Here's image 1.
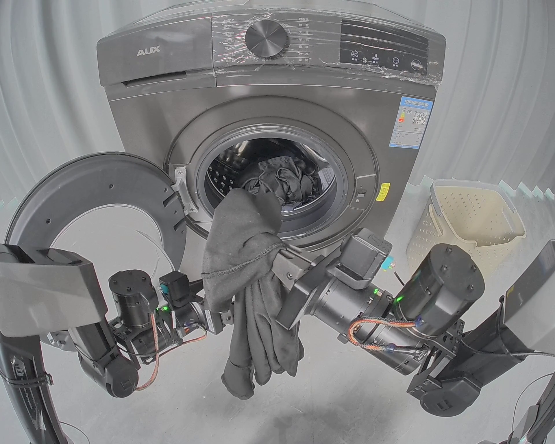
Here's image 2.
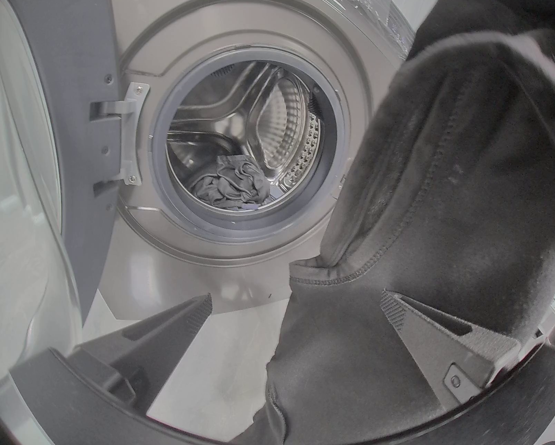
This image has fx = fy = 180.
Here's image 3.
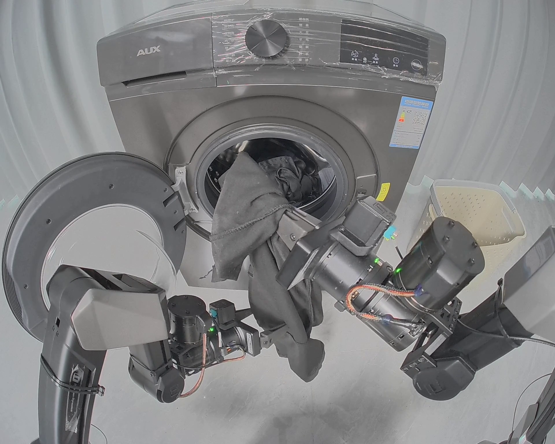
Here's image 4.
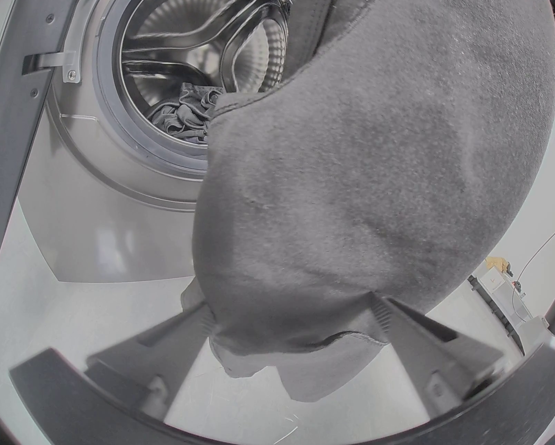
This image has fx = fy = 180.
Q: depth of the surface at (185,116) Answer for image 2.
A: 40.4 cm.
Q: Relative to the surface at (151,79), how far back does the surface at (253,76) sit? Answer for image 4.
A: 10.3 cm.
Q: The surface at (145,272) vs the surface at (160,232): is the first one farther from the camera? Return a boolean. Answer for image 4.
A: True
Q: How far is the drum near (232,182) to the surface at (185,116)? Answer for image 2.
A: 24.2 cm.
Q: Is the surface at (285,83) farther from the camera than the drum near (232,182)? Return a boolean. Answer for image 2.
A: True
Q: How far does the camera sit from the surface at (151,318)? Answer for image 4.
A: 32.7 cm.
